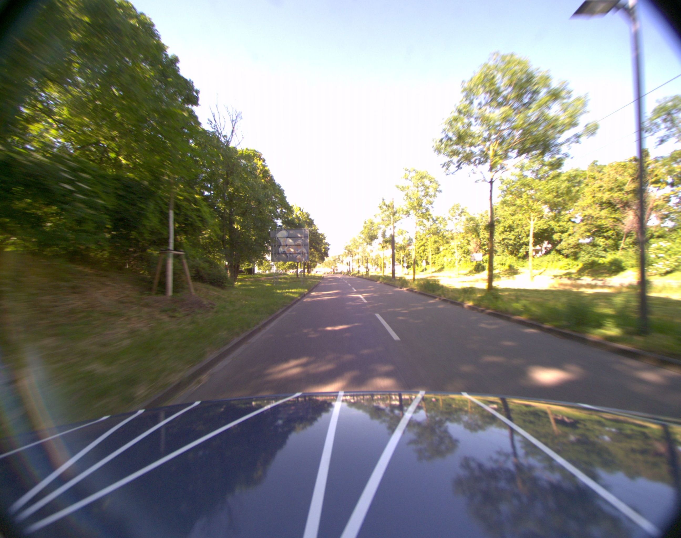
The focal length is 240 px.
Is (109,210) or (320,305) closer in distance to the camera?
(109,210)

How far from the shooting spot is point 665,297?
389 inches

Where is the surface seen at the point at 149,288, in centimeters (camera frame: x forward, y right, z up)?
(686, -553, -48)

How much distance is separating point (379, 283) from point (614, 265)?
21.4 meters

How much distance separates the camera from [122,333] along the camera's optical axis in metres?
4.39

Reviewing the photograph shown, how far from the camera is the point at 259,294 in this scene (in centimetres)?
1266

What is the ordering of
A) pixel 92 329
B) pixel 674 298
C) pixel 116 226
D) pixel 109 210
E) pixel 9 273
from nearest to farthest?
pixel 92 329 < pixel 9 273 < pixel 109 210 < pixel 116 226 < pixel 674 298

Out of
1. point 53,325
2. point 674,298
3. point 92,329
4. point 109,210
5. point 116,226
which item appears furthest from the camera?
point 674,298

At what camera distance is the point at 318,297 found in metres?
14.5

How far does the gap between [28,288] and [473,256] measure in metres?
48.1

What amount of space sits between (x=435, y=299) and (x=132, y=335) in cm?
1072

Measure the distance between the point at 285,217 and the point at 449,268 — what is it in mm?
40598

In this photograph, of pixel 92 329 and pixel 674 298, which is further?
pixel 674 298

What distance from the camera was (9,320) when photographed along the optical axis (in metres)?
3.45

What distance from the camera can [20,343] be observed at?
3.27m

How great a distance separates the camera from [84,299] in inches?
187

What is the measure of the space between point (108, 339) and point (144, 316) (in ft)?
3.99

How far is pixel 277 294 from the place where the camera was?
44.4 feet

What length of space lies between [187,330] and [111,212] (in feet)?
12.2

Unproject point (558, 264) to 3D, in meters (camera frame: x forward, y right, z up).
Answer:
(28.61, 25.91, 0.84)

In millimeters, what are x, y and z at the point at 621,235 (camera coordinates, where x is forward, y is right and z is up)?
(23946, 28012, 3586)

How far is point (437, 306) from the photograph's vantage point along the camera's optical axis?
32.2 feet

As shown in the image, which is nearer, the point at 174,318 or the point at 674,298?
the point at 174,318
